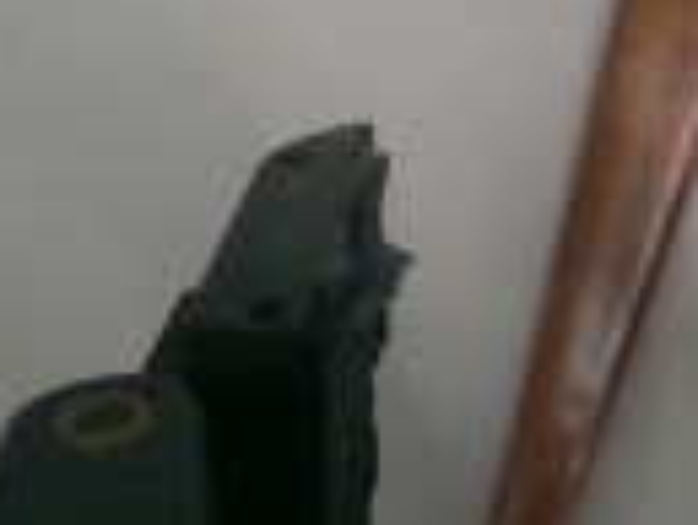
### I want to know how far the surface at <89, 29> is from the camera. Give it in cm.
16.1

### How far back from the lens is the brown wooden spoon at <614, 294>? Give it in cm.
14.3

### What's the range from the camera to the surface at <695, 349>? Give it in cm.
14.1

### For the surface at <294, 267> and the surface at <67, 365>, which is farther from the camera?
surface at <67, 365>

